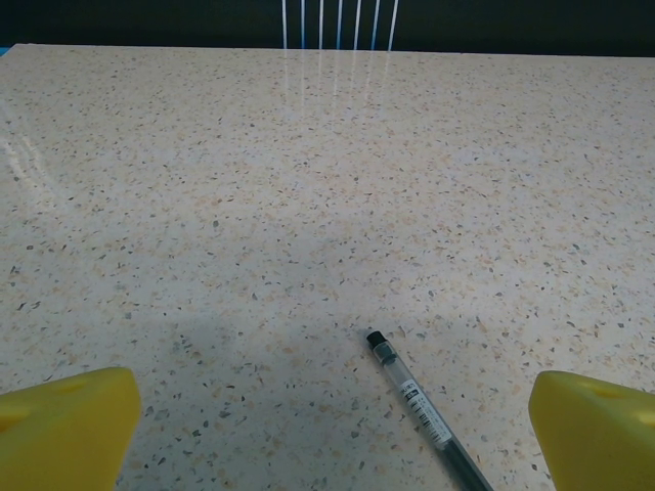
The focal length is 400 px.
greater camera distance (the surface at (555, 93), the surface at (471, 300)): The surface at (555, 93).
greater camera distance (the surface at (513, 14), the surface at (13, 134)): The surface at (513, 14).
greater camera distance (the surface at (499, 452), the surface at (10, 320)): The surface at (10, 320).
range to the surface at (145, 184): 25.3 cm.
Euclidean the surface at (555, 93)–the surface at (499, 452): 33.1 cm.
